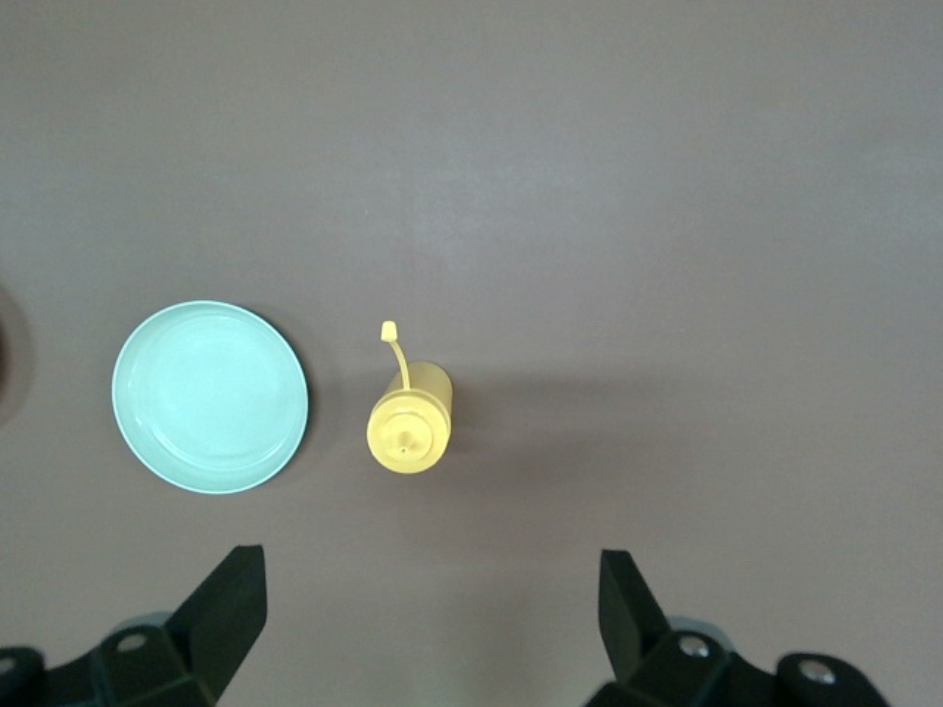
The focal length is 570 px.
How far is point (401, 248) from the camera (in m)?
0.572
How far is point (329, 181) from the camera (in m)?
0.564
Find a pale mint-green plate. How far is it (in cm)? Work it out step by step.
Pixel: (208, 383)
Endpoints: (112, 396), (307, 396)
Span in pixels = 307 − 112 = 195 px
Physical span ≈ 19.7 cm
Depth = focal length × physical span ÷ span in pixels = 570 × 19.7 ÷ 195 = 57.6 cm
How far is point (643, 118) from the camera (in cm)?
55.2
